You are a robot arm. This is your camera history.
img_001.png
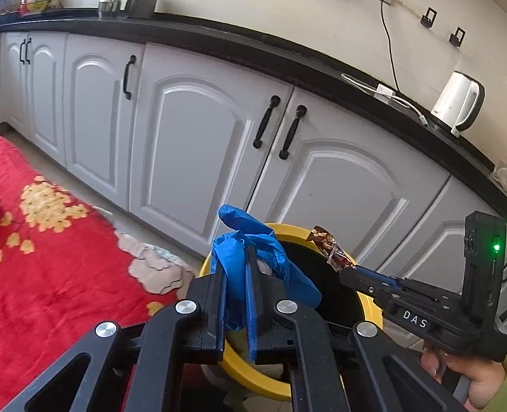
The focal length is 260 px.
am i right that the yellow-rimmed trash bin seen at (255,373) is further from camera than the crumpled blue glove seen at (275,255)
yes
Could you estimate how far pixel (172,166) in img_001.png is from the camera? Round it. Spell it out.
twenty-seven inches
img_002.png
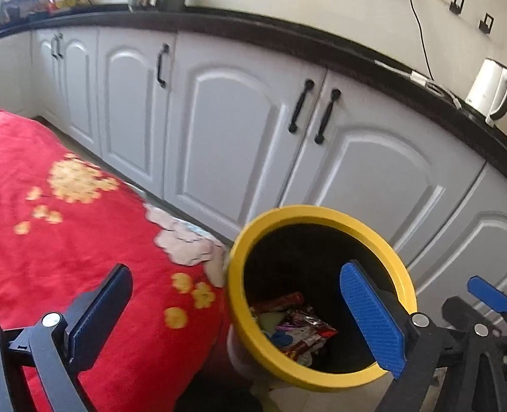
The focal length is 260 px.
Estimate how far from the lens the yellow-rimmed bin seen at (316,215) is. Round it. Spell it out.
fifteen inches
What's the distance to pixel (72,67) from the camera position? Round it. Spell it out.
thirty-one inches
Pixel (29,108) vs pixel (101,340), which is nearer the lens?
pixel (101,340)
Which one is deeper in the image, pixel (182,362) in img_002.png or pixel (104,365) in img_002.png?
pixel (182,362) in img_002.png
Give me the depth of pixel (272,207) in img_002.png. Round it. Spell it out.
twenty-seven inches
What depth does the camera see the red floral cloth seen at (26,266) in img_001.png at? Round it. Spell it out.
six inches
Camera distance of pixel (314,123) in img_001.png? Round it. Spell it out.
twenty inches
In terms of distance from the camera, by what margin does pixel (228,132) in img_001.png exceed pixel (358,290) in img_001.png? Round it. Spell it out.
fourteen inches
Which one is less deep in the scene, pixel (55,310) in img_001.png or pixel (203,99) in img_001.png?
pixel (55,310) in img_001.png
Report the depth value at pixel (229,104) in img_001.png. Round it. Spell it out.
twenty-one inches
